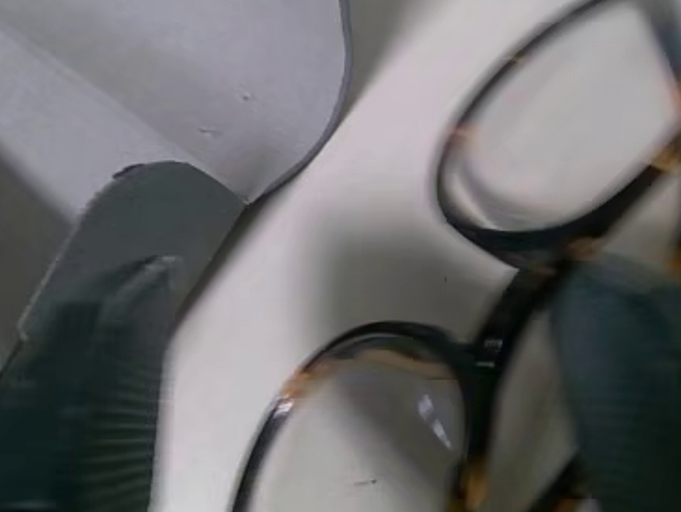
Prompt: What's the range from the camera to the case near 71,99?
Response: 17.2 cm

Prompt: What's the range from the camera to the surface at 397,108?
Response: 13.8 cm

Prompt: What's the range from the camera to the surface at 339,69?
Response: 14.4 cm

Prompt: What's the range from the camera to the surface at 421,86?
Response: 13.7 cm

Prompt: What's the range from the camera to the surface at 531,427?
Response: 10.8 cm

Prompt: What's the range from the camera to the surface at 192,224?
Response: 12.8 cm

